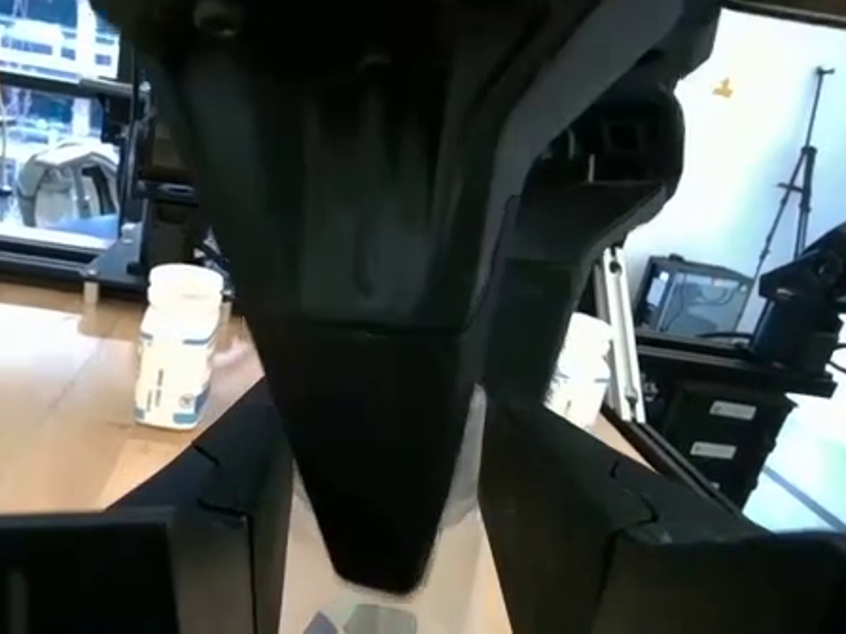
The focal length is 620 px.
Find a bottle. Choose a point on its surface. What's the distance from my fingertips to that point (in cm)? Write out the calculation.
Where the fingertips would meet: pixel (395, 405), depth ≈ 11.0 cm
Bottle: pixel (178, 328), depth ≈ 32.3 cm
Ahead = object depth - fingertip depth = 32.3 - 11.0 = 21.3 cm
Right of the fingertips ≈ -9.4 cm
Down from the fingertips ≈ -0.3 cm
Total distance = √(ahead² + right² + down²) = √(21.3² + (-9.4)² + (-0.3)²) = 23.3 cm
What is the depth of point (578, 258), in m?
0.131
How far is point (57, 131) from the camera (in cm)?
285.5
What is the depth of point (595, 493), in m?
0.063
